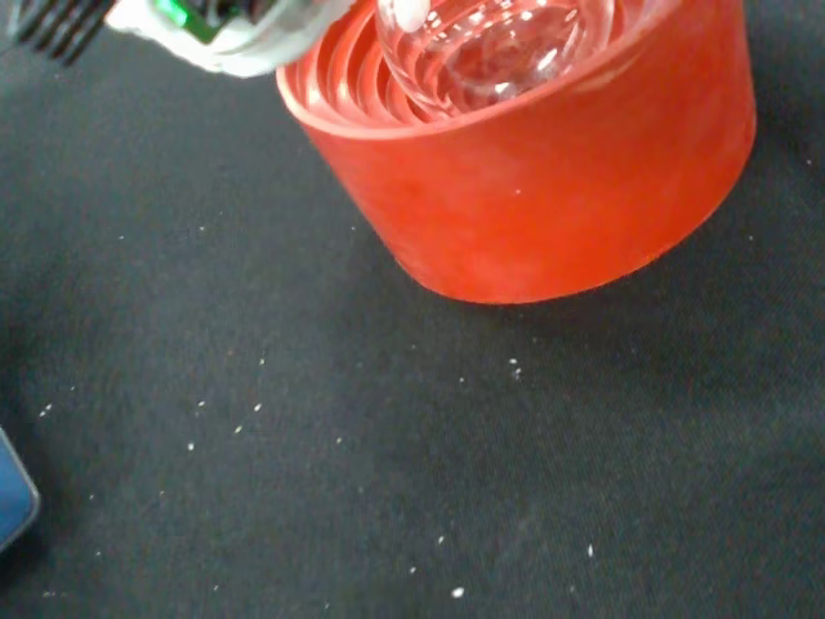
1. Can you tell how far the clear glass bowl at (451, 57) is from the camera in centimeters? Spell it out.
seventeen centimetres
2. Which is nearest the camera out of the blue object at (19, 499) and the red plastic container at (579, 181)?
the red plastic container
